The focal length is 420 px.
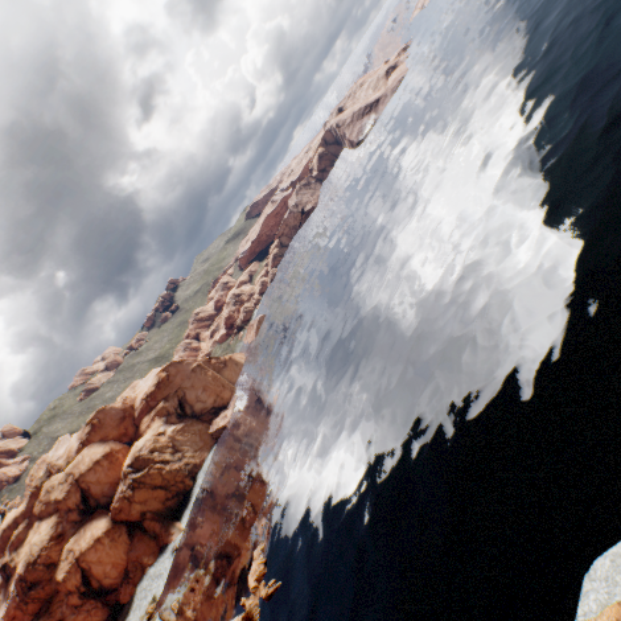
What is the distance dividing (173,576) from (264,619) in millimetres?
41866

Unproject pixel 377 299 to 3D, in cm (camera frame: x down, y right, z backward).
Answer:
(-201, 1041, -6578)

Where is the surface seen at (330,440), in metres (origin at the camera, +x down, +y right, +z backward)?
(16.47, 2.70, -56.68)

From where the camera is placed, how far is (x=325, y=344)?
247 feet

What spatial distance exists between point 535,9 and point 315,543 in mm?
87320

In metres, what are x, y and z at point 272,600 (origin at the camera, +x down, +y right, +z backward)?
(31.73, -4.13, -50.44)

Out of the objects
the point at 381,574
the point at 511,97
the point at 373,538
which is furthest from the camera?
the point at 511,97

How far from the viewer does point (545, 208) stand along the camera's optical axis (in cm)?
4165

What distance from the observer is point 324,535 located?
4778 cm

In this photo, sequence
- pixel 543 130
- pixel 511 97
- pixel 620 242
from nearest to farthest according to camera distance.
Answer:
1. pixel 620 242
2. pixel 543 130
3. pixel 511 97

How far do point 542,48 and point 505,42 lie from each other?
54.6ft

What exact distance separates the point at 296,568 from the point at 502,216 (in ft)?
149

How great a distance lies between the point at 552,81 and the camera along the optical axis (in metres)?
51.9

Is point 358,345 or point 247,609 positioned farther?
point 358,345

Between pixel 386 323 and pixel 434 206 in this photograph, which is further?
pixel 434 206

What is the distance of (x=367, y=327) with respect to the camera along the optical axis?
209 feet

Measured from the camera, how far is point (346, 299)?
253ft

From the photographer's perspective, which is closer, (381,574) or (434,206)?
(381,574)

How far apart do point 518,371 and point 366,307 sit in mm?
34047

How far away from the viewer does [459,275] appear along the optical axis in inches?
1935

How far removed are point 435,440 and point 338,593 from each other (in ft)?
54.3

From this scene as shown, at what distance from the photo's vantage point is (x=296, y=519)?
5451 centimetres

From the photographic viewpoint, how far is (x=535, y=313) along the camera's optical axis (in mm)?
36376
